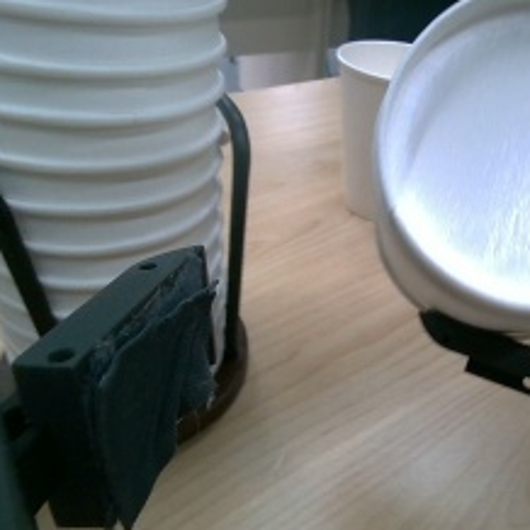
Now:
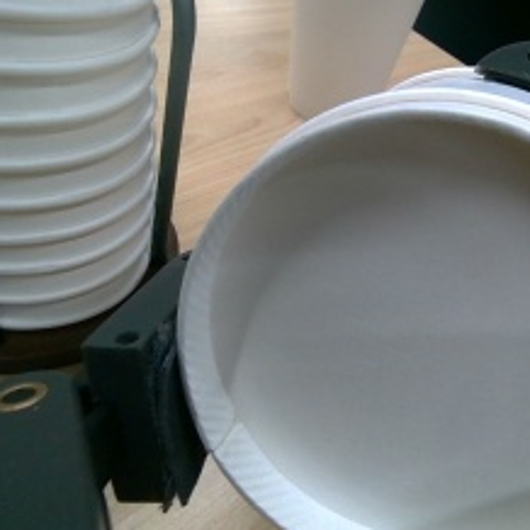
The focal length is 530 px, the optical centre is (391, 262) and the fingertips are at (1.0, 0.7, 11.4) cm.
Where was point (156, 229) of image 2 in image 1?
[228, 313]
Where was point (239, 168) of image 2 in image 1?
[301, 267]
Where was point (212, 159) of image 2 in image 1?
[277, 260]
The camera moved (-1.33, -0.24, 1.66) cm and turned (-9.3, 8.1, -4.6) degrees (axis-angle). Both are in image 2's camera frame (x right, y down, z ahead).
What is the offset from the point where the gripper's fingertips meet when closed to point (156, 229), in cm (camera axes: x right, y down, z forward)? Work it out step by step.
In image 1: (228, 313)
Lens distortion: too large to triangulate
Depth ≈ 21.1 cm
Right of the camera = (x - centre x) · depth / focal length = (156 - 391) · 21.1 / 530 = -9.4 cm
Down from the camera = (y - centre y) · depth / focal length = (229 - 262) · 21.1 / 530 = -1.3 cm
From the fingertips = (right, down, depth) - fingertips = (-9.4, -1.3, 21.1) - (1.0, 0.7, 11.4) = (-10.4, -2.0, 9.7) cm
Between the fingers? no
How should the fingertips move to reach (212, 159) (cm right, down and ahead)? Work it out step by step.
In image 1: (277, 260)
Lens distortion: small, but the shift is too small to rely on once the turn is undone
Depth ≈ 30.1 cm
Right of the camera = (x - centre x) · depth / focal length = (212 - 391) · 30.1 / 530 = -10.2 cm
Down from the camera = (y - centre y) · depth / focal length = (159 - 262) · 30.1 / 530 = -5.8 cm
From the fingertips = (right, down, depth) - fingertips = (-10.2, -5.8, 30.1) - (1.0, 0.7, 11.4) = (-11.2, -6.5, 18.7) cm
Between the fingers? no
